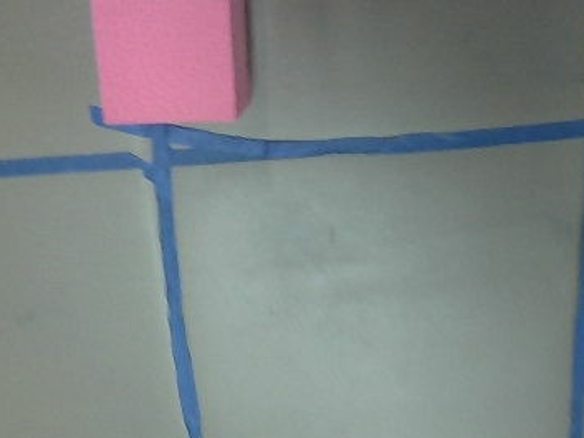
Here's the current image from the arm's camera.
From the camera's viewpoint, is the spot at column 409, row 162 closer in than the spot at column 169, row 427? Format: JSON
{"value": true}

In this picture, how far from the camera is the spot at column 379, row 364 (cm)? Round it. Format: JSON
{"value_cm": 46}

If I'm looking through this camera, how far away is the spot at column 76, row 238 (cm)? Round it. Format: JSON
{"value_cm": 44}

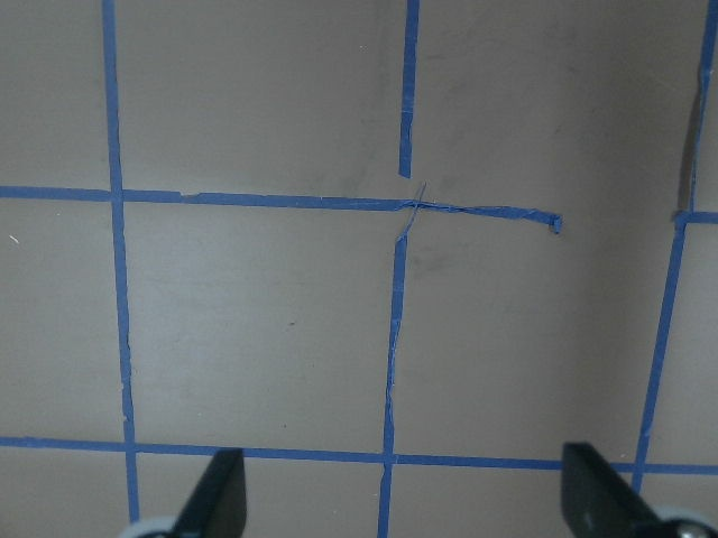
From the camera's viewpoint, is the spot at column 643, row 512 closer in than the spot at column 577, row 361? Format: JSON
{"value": true}

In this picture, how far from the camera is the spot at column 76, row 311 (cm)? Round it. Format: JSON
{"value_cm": 47}

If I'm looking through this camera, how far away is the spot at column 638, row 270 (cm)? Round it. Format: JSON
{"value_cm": 45}

